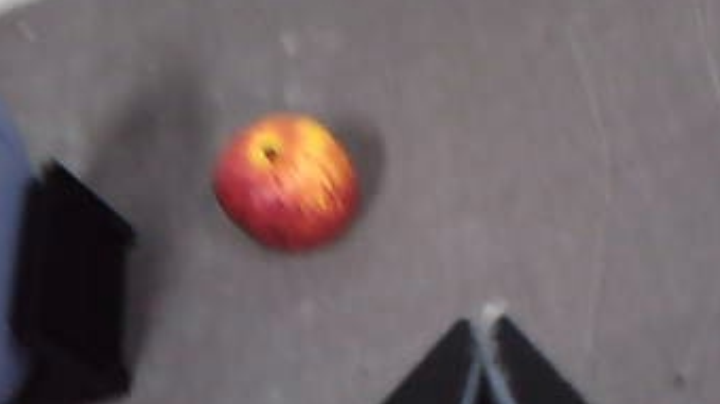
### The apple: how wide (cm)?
7.9 cm

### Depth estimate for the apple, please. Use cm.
49.7 cm

